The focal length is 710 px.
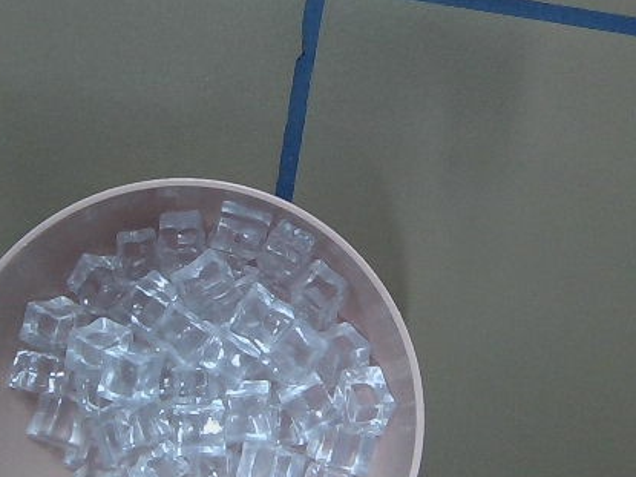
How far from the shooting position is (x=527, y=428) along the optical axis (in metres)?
0.406

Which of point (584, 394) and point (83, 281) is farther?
point (584, 394)

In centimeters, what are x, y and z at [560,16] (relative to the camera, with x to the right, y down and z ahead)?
(13.5, -12.4, 39.5)

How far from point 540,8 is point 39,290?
0.997 feet

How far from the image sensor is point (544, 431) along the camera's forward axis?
15.99 inches

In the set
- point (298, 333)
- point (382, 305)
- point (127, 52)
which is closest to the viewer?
point (382, 305)

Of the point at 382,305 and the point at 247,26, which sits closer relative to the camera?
the point at 382,305

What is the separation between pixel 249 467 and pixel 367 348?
0.081 meters

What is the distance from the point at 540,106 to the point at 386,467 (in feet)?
0.694

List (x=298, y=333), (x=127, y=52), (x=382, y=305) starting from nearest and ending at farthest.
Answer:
(x=382, y=305)
(x=298, y=333)
(x=127, y=52)

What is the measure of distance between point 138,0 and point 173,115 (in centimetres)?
6.6

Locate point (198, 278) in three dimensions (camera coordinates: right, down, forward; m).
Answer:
(-0.058, 0.019, 0.340)

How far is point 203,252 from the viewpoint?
34.0cm

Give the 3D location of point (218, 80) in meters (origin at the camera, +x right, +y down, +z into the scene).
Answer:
(-0.055, -0.088, 0.389)

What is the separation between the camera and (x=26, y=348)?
0.339m

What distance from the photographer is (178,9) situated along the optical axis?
0.386 metres

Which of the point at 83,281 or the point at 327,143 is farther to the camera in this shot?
the point at 327,143

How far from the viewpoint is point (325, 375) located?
34.5 cm

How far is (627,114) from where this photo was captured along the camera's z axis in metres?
0.399

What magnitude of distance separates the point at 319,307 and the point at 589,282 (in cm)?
16.1

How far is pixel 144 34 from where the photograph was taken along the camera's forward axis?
0.386m

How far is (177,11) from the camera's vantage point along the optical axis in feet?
1.266

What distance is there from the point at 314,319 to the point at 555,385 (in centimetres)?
15.3
